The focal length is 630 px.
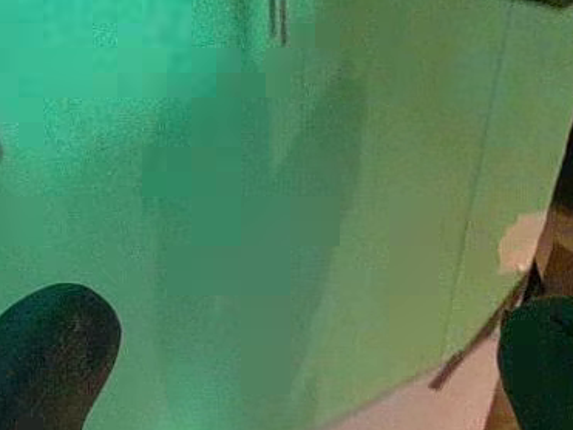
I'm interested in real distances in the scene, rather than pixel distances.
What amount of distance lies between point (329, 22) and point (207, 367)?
16.7 cm

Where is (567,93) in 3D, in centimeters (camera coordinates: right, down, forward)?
(16.1, -6.9, 38.0)

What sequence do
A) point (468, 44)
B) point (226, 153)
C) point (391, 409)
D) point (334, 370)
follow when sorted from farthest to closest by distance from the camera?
point (391, 409)
point (334, 370)
point (468, 44)
point (226, 153)

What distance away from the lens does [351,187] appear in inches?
12.05

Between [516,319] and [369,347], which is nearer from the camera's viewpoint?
[516,319]

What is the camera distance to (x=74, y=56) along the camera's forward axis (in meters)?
0.204

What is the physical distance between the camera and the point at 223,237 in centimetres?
27.3

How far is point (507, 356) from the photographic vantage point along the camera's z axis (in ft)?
0.326

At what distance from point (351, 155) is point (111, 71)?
123 mm

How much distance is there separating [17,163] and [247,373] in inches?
6.64

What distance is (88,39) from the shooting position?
20.4 cm

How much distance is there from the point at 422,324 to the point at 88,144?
0.842 feet

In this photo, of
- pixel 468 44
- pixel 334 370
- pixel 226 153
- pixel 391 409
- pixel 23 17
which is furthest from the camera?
pixel 391 409

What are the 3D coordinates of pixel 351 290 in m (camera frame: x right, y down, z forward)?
(0.035, 0.041, 0.342)

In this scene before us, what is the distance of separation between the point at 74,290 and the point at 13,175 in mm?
131

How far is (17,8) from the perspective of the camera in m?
0.187

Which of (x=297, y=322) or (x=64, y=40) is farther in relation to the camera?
(x=297, y=322)

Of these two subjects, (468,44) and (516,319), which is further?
(468,44)

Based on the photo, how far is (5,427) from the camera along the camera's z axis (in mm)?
63

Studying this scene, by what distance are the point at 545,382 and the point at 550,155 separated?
341 mm

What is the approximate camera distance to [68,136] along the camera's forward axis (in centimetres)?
21.3

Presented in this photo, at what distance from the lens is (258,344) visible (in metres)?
0.317

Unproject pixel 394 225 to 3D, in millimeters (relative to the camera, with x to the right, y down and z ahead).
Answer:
(57, 6, 339)
